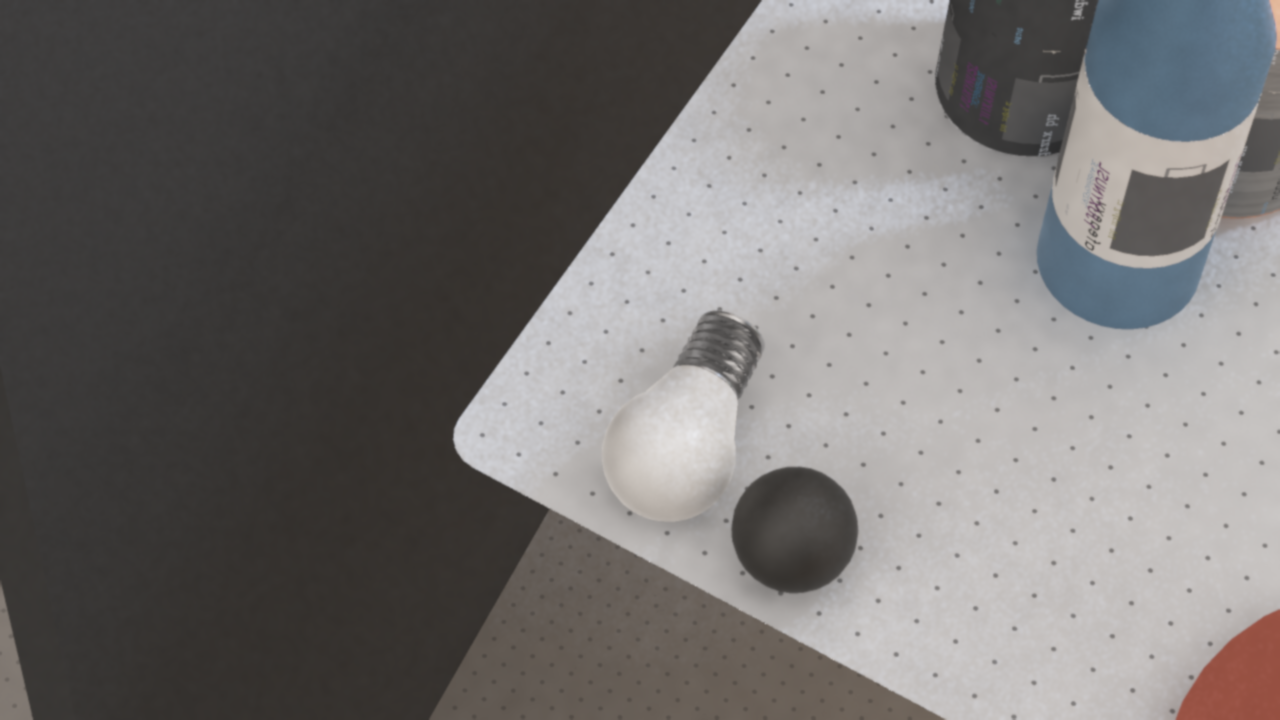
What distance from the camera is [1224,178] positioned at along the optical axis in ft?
3.866

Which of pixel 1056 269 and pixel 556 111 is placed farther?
pixel 556 111

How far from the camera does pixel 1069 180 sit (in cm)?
119.9

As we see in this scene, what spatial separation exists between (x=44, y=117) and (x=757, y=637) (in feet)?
2.952

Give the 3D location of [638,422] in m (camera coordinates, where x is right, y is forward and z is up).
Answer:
(-0.001, 1.164, -0.021)

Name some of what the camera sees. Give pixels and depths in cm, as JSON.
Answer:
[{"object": "bulb", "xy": [684, 424], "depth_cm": 116.1}]

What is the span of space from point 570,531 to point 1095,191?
2.435ft

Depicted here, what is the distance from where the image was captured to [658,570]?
6.153 feet

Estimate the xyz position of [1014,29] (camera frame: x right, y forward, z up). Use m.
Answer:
(0.131, 1.217, 0.116)

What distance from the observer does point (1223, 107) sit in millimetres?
1133

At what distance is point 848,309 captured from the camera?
1.243 meters

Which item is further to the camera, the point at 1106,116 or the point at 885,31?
the point at 885,31

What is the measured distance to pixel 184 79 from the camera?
1.111m

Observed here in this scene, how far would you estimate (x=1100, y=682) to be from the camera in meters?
1.167

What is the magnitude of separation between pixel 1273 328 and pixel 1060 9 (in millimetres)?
144

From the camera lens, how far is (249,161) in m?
1.202

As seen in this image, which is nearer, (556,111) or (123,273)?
(123,273)

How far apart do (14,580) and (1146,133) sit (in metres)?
0.413
